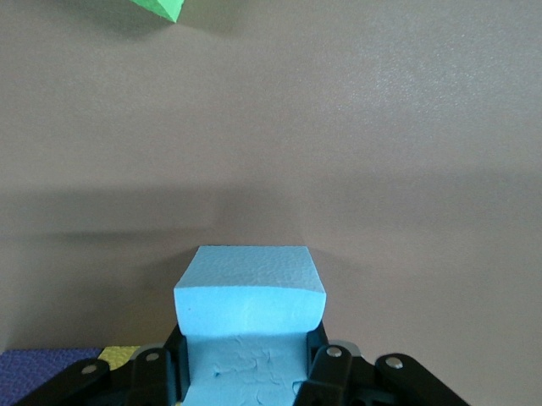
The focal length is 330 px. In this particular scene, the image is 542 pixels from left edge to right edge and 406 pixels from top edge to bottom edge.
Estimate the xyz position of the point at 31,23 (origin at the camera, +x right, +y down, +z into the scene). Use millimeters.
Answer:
(-119, -89, 160)

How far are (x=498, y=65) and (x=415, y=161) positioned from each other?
6.2 centimetres

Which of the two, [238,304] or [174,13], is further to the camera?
[174,13]

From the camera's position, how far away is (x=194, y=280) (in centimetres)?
12.7

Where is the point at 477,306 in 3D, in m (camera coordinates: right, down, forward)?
(0.119, 0.060, 0.189)

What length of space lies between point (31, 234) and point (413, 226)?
0.211 meters

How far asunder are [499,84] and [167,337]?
226mm

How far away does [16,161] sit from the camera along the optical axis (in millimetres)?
173

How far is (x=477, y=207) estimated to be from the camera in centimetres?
17.8

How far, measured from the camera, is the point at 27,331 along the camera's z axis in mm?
191

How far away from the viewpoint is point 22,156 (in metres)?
0.172

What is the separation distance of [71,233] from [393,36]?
198mm

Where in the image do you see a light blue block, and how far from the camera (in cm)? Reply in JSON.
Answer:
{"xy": [251, 292], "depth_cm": 12.0}

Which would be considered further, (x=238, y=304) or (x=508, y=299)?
(x=508, y=299)

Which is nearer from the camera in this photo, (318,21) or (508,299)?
(318,21)

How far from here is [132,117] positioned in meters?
0.168

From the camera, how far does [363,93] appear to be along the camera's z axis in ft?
0.548

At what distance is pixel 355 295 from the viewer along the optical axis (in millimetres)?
188
